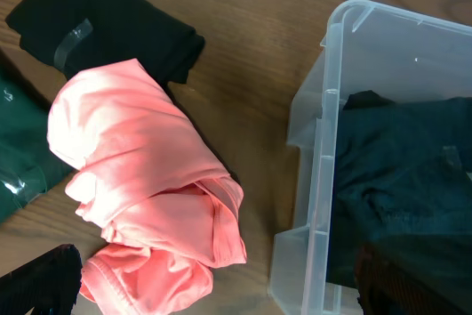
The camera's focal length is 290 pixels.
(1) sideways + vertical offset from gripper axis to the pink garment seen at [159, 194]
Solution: 1.8 inches to the left, 2.7 inches down
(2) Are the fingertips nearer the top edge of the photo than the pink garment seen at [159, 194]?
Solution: no
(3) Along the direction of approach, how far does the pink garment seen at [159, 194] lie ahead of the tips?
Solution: 5.4 inches
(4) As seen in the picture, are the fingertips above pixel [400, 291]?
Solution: yes
